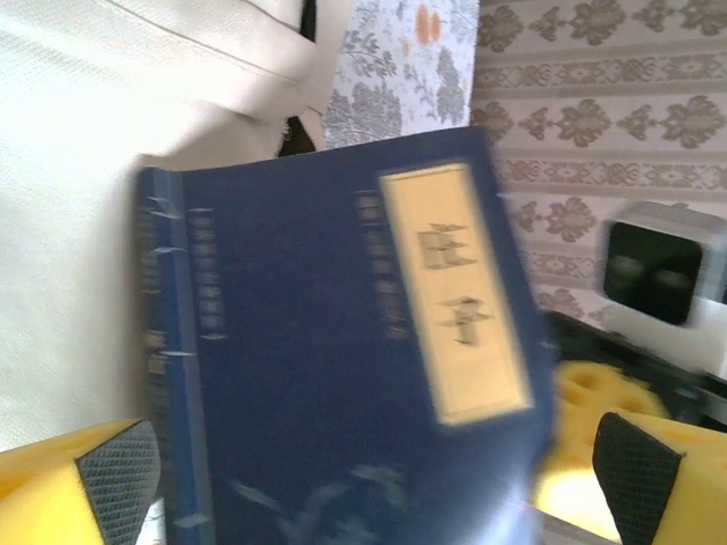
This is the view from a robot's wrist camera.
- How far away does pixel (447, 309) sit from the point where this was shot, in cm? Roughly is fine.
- 15 centimetres
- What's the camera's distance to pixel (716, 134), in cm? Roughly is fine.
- 58 centimetres
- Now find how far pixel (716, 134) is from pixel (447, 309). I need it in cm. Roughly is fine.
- 64 centimetres
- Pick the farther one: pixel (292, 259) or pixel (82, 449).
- pixel (292, 259)
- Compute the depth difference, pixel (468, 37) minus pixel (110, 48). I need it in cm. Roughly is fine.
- 48 centimetres
